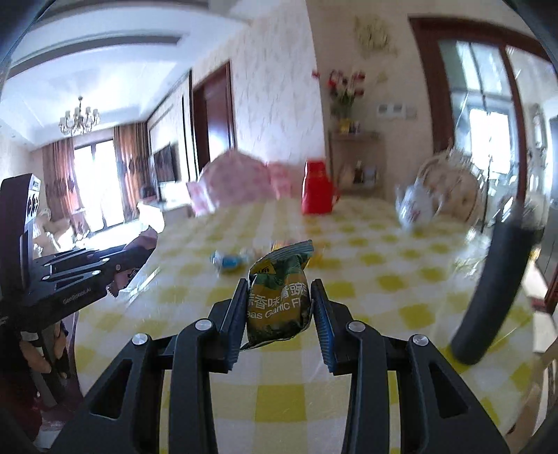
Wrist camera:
Checking: how far is point (x=431, y=290) from my camera right now (centimetres)? Tell me briefly.
Looks like 33 cm.
Let me check the distance from point (x=138, y=136) to point (x=140, y=156). Answer in centimetres. Tell me briefly.
Close to 55 cm.
In this picture, how far from the camera is point (x=207, y=80) (centimetres)? Tell me briefly.
About 208 cm.
